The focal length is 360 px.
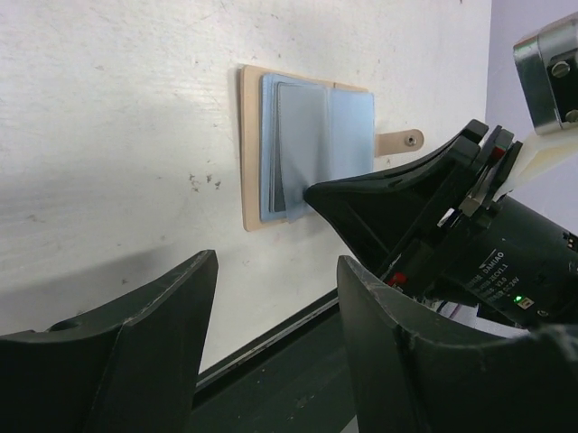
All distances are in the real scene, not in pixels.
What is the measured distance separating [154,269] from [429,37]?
0.422m

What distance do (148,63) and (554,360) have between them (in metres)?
0.191

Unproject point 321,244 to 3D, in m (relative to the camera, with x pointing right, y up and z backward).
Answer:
(0.030, -0.020, -0.305)

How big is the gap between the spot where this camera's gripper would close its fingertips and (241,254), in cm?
9.0

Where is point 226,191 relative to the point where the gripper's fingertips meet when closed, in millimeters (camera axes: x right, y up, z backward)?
(-33, 35, -70)

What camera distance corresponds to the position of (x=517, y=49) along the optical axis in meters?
0.140

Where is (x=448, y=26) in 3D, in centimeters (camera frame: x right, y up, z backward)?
(21.7, 26.1, -47.2)

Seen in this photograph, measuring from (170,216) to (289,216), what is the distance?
0.097 m

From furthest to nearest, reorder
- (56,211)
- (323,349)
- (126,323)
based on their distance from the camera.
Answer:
1. (323,349)
2. (56,211)
3. (126,323)

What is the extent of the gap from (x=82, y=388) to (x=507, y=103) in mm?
805

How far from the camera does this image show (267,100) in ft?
0.760

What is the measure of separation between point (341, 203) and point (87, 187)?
148mm

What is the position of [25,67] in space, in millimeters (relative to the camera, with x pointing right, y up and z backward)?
(-102, 60, -137)

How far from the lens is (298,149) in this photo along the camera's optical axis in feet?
0.844

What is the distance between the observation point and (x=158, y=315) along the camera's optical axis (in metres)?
0.087

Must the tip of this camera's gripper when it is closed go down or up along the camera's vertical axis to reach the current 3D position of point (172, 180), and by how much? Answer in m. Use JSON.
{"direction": "up", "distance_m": 0.038}

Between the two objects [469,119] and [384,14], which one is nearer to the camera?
[384,14]

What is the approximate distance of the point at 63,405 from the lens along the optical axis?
56 mm

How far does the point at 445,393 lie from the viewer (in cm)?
5.4

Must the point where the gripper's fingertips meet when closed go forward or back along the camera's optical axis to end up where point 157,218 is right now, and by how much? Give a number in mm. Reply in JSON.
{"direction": "forward", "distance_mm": 37}

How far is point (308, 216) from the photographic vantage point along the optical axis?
284 mm

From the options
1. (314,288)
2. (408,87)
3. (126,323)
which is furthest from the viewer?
(408,87)

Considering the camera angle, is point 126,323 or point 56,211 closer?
point 126,323

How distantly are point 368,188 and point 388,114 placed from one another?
0.619 ft

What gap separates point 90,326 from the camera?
73mm

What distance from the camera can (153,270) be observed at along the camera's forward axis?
18.8 cm
